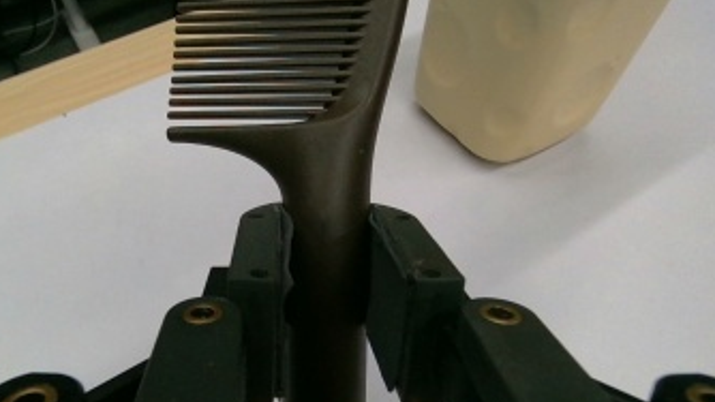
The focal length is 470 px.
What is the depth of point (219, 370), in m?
0.061
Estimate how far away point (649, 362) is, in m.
0.190
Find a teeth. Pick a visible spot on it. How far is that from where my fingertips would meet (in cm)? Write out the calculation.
Where the fingertips would meet: at (334, 252), depth: about 11.2 cm
Teeth: at (268, 41), depth: about 9.9 cm
Forward = object depth - fingertip depth = 9.9 - 11.2 = -1.3 cm
Right of the fingertips: about -1.5 cm
Down from the fingertips: about -4.5 cm
Total distance = sqrt(forward^2 + right^2 + down^2) = sqrt((-1.3)^2 + (-1.5)^2 + (-4.5)^2) = 4.9 cm
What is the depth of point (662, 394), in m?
0.061
